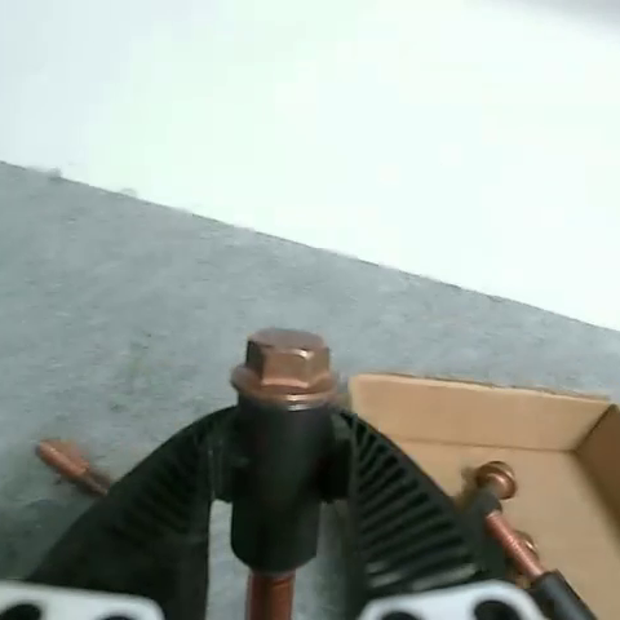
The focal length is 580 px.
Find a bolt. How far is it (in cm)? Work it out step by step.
Location: (286, 368)
Edges: (245, 361), (331, 372)
Apparent size = sqrt((331 - 245)^2 + (372 - 361)^2) = 87 px
Real size ≈ 1.7 cm
Distance = focal length * real size / apparent size = 580 * 1.7 / 87 = 11.3 cm
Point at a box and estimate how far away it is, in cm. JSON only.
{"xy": [610, 517], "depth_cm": 29.2}
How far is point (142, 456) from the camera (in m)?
0.260
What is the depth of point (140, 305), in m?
0.352
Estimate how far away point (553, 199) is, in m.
0.427
